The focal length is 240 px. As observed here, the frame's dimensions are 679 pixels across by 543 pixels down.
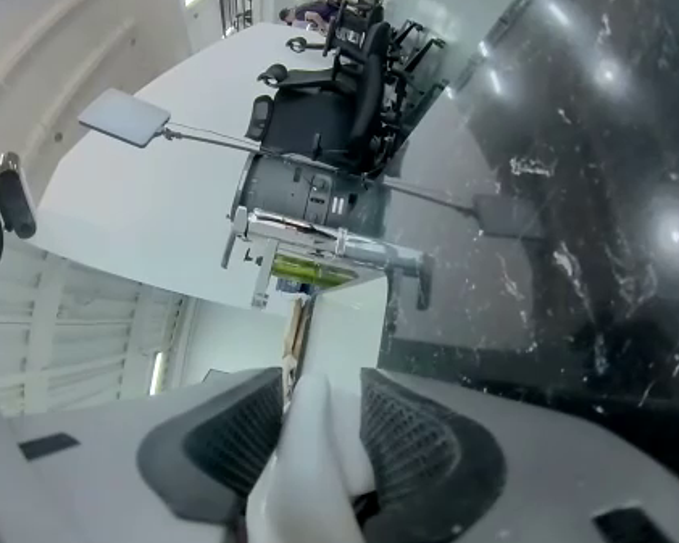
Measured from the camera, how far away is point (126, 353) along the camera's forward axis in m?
2.483

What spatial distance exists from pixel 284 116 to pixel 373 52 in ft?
2.259

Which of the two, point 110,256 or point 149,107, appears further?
point 110,256

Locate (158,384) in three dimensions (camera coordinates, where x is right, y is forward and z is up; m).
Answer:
(-2.786, 3.083, -1.833)

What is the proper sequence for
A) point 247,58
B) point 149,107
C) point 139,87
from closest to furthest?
point 149,107 → point 247,58 → point 139,87

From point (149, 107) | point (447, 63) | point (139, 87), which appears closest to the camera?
point (149, 107)

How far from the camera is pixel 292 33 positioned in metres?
2.437

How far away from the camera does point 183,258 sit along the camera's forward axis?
4.053 feet

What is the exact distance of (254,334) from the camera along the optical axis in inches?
168.72

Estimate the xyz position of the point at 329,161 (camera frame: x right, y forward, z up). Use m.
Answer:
(-0.046, 1.225, 0.587)

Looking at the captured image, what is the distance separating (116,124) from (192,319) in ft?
13.092

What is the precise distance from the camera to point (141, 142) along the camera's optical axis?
807 mm

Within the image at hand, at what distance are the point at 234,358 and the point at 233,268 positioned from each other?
137.47 inches

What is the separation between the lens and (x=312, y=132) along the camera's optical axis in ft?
4.521

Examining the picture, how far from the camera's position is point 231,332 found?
4.187m

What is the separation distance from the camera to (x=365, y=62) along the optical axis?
108.6cm

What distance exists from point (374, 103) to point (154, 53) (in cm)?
601.3

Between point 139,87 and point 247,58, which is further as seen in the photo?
point 139,87

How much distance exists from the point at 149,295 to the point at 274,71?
3.108 metres

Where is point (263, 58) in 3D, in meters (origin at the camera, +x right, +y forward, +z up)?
(-0.886, 2.255, 2.591)

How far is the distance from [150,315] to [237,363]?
1.782 meters

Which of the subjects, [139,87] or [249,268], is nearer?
[249,268]

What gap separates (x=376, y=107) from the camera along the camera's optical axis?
3.269 ft
